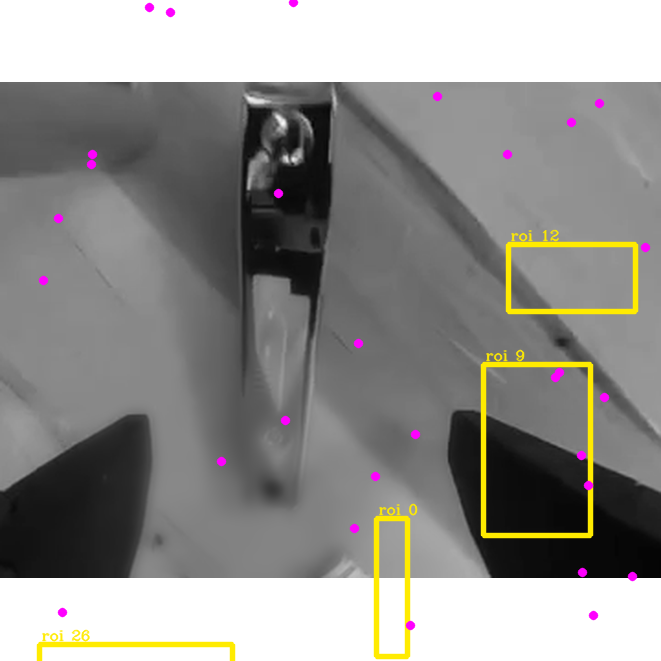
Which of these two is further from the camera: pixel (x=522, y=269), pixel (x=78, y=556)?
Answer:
Pixel (x=522, y=269)
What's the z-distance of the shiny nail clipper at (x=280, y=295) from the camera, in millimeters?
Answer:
Approx. 105 millimetres
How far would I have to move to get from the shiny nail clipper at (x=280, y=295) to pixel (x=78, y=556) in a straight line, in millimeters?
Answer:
Approx. 54 millimetres
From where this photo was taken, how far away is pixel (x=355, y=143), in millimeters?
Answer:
Approx. 109 millimetres
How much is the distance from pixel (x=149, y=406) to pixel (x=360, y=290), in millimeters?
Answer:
Approx. 50 millimetres
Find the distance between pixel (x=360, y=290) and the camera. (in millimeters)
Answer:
Approx. 116 millimetres
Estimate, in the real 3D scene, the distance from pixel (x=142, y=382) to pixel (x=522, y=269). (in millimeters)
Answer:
Approx. 78 millimetres
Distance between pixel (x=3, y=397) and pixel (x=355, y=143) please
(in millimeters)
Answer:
Approx. 91 millimetres
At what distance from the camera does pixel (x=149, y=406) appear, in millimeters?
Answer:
Approx. 123 millimetres
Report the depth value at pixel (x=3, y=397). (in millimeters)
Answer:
Approx. 122 millimetres
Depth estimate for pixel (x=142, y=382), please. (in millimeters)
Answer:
Approx. 121 millimetres
